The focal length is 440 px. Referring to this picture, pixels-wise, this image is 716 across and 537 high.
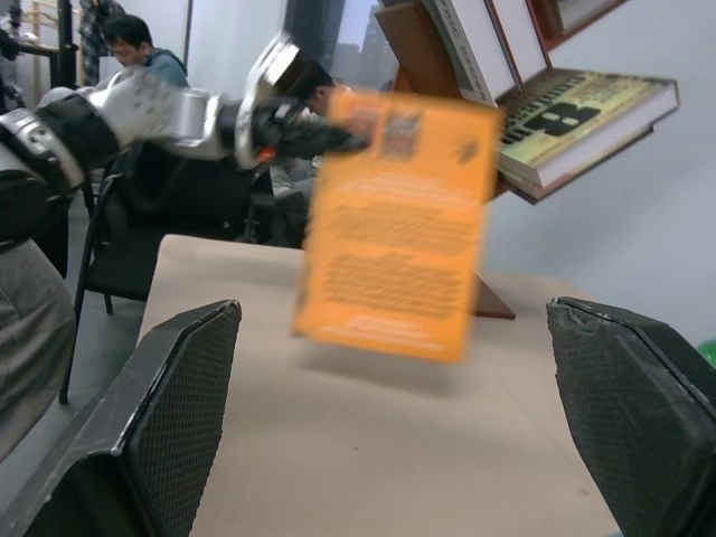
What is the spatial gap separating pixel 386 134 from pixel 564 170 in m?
0.201

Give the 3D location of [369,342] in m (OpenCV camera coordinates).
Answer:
(0.018, 0.072, 0.420)

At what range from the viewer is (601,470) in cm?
7.8

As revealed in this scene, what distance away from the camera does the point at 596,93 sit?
1.588 feet

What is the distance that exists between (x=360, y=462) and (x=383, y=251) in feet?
0.608

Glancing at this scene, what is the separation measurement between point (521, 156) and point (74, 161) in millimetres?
436

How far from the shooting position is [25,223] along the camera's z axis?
12.99 inches

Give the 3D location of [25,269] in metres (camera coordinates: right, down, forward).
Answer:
(-0.468, 0.003, 0.625)

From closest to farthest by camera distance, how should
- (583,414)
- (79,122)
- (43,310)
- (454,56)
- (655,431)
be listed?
(655,431) → (583,414) → (79,122) → (454,56) → (43,310)

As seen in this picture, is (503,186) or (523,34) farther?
(503,186)

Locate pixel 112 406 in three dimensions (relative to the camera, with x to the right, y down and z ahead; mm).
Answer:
(-34, 20, 62)

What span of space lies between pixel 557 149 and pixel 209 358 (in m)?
0.466

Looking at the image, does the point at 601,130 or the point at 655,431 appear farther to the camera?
the point at 601,130

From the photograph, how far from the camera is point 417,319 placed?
0.414m

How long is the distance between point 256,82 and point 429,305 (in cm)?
27.4

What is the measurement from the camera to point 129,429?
2.29 inches

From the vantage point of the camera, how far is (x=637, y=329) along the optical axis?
0.074 meters

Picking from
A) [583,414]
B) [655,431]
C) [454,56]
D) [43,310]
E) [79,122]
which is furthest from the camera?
[43,310]

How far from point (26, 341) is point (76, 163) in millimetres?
451

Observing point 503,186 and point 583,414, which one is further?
point 503,186

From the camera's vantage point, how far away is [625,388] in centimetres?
7.0

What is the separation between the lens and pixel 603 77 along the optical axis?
500 mm

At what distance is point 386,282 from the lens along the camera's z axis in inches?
16.42
